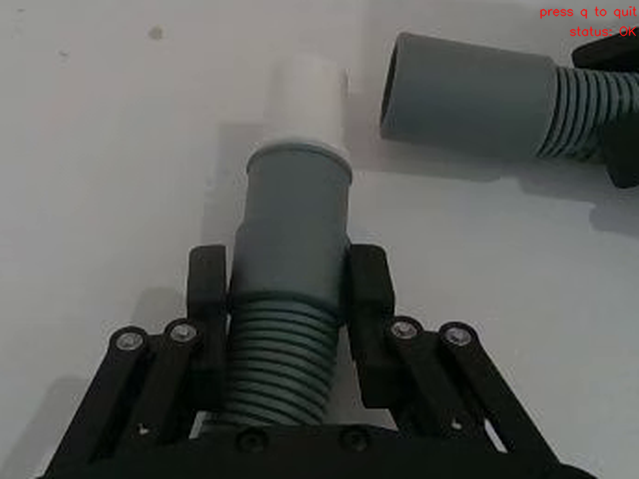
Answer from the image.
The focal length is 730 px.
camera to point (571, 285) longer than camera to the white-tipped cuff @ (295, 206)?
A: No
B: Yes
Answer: B
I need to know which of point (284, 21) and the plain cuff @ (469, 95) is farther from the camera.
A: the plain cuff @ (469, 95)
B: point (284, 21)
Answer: B
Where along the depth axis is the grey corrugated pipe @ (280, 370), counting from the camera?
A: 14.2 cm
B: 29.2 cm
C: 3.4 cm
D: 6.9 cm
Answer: A
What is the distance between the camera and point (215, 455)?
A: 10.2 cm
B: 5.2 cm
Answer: A
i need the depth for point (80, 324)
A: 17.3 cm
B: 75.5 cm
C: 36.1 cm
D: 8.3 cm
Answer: A
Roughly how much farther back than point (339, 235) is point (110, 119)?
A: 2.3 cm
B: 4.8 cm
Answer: B
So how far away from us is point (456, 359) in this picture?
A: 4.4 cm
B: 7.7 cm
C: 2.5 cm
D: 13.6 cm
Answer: D
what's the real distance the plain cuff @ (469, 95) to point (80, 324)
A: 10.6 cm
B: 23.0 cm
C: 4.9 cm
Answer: A
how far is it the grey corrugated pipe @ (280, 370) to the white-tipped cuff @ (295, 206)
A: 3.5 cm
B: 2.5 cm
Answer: A
